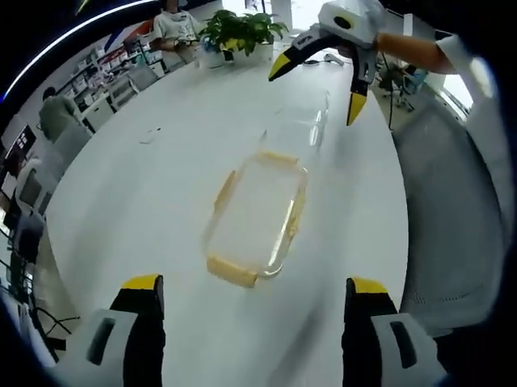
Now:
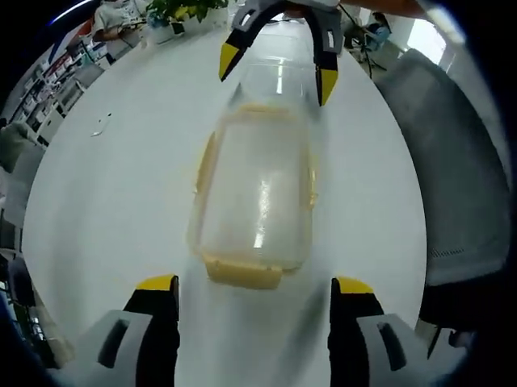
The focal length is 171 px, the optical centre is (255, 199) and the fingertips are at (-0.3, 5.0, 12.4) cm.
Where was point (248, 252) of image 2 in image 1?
[237, 256]
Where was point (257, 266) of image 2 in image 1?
[239, 268]
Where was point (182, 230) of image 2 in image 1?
[197, 234]
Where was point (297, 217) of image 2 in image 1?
[281, 240]
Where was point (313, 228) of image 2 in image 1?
[288, 251]
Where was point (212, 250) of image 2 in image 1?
[214, 251]
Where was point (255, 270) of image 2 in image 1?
[238, 270]
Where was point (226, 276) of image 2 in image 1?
[218, 270]
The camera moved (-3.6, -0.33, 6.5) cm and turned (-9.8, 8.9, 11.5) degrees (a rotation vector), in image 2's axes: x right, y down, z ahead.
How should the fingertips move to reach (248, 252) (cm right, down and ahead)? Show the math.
Match in image 1: (237, 256)
Lens distortion: small
Without the rotation = (237, 256) rotated by (9.8, -8.9, -11.5) degrees = (220, 231)
Disparity in x = 220 - 248 = -28 px
Pixels from centre = 220 - 255 = -35 px
Depth = (focal length · move right - pixels from centre · move ahead) / disparity = (171 · (-3.6) - (-35) · 6.5) / (-28) = (-615.6 - (-227.5)) / (-28) = -388.1 / (-28) = 13.9 cm
Right of the camera = (x - centre x) · depth / focal length = (248 - 255) · 13.9 / 171 = -0.6 cm
Down from the camera = (y - centre y) · depth / focal length = (252 - 199) · 13.9 / 171 = 4.3 cm
From the fingertips = (right, down, depth) - fingertips = (-0.6, 4.3, 13.9) - (-0.3, 5.0, 12.4) = (-0.3, -0.7, 1.5) cm
Between the fingers? maybe
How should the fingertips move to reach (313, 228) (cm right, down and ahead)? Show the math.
Match in image 1: (288, 251)
Lens distortion: small
Without the rotation = (288, 251) rotated by (9.8, -8.9, -11.5) degrees = (267, 215)
Disparity in x = 267 - 313 = -46 px
Pixels from centre = 267 - 255 = 12 px
Depth = (focal length · move right - pixels from centre · move ahead) / disparity = (171 · (-3.6) - 12 · 6.5) / (-46) = (-615.6 - 78) / (-46) = -693.6 / (-46) = 15.1 cm
Right of the camera ≈ 5.3 cm
Down from the camera ≈ 2.7 cm
From the fingertips = (right, down, depth) - fingertips = (5.3, 2.7, 15.1) - (-0.3, 5.0, 12.4) = (5.6, -2.3, 2.7) cm
Between the fingers? no
